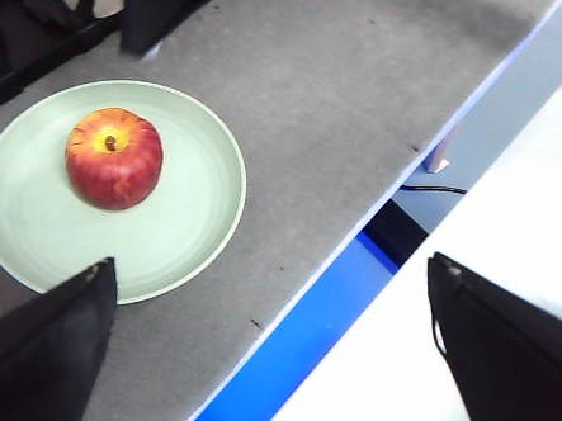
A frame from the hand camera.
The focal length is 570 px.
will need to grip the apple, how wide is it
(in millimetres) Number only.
66
